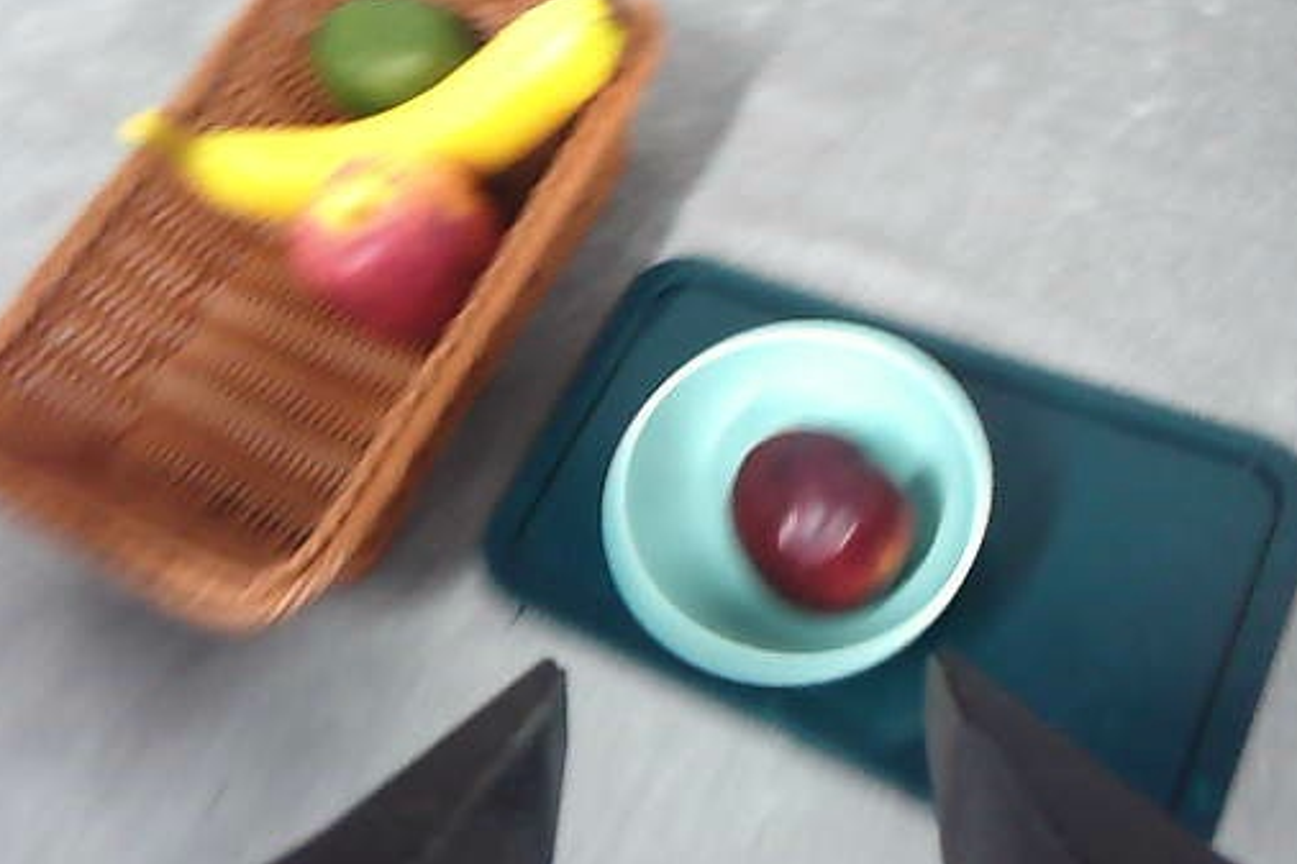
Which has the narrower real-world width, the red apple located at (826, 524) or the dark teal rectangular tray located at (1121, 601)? The red apple
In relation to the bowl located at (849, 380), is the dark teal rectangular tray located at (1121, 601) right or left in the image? Right
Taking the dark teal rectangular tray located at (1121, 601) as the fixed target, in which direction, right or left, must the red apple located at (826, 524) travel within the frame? Right
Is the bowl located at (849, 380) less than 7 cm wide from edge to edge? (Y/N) N
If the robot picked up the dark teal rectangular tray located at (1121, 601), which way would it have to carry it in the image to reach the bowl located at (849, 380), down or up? Up
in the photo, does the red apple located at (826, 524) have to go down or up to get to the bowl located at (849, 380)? Up
